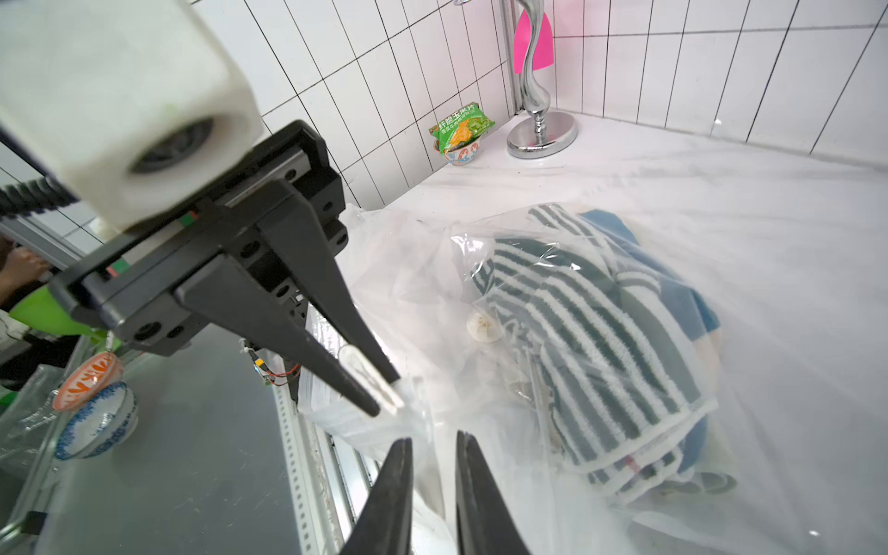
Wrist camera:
Q: The green-striped folded towel at column 600, row 326 sideways from the fingers: how far? In cm, please. Return JSON. Count right as positive.
A: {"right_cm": 14.2}
Q: Along the tool's pointing axis, how far past the tip is the green-striped folded towel at column 600, row 326? In cm, please. Return JSON.
A: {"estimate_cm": 16.0}
